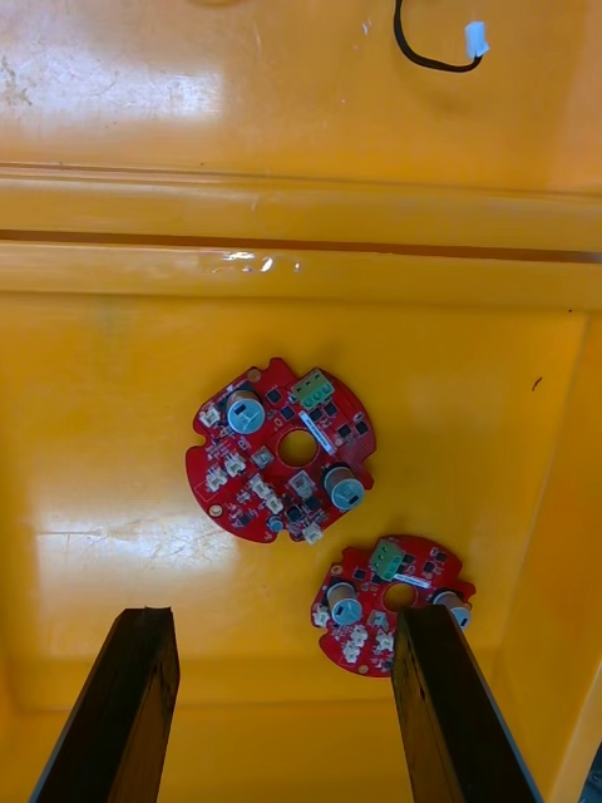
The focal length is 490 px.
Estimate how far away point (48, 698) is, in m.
0.299
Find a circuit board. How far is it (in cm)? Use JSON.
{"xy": [250, 486], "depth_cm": 23.7}
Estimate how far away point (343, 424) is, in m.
0.239
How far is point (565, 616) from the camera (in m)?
0.248
